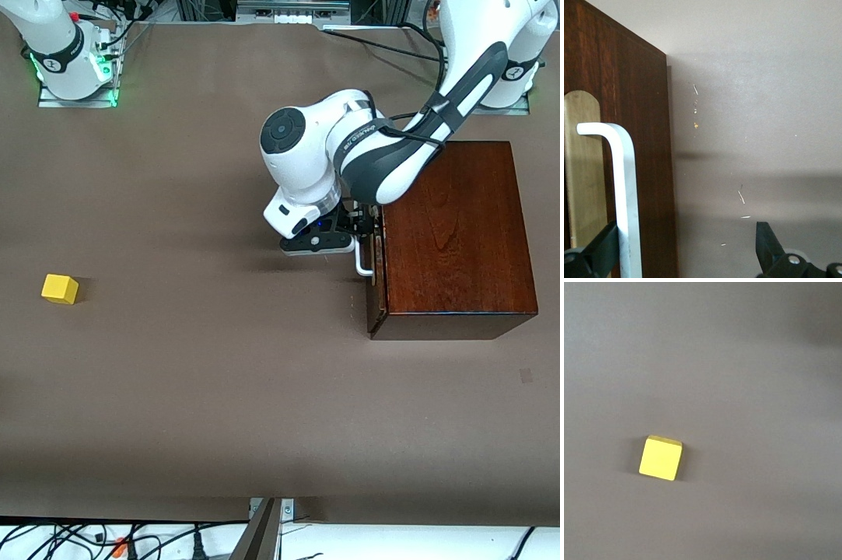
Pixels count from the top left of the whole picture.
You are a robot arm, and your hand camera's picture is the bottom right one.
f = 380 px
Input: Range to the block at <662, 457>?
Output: About 51.7 centimetres
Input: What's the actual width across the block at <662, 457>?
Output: About 5.2 centimetres
